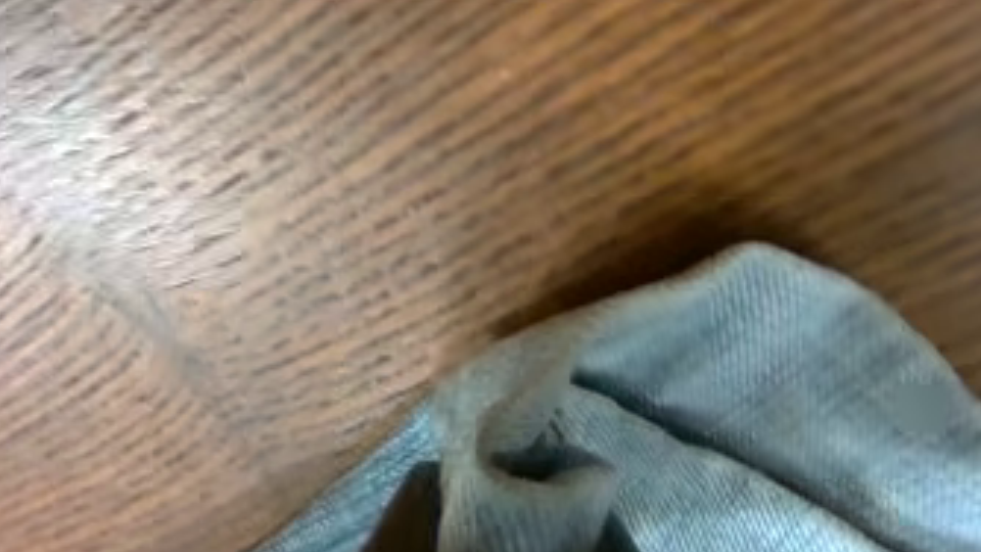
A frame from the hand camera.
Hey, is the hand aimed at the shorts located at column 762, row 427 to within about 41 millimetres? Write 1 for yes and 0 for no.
1

